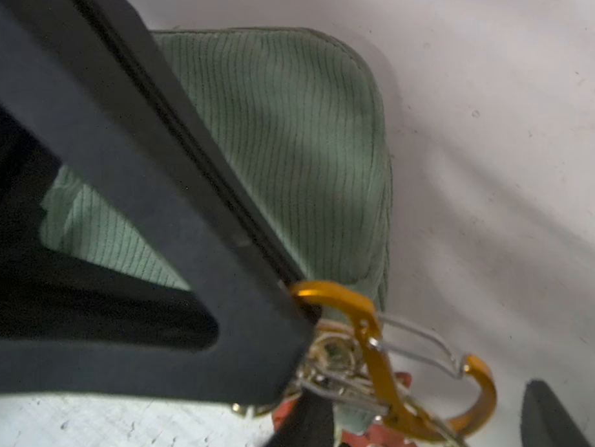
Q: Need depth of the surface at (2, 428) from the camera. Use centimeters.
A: 22.6 cm
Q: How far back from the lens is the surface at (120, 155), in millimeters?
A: 70 mm
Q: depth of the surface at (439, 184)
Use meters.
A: 0.201 m
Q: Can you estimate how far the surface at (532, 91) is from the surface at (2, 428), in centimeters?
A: 26.9 cm
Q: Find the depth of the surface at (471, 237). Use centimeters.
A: 19.3 cm
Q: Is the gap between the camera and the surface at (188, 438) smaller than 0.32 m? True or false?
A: True
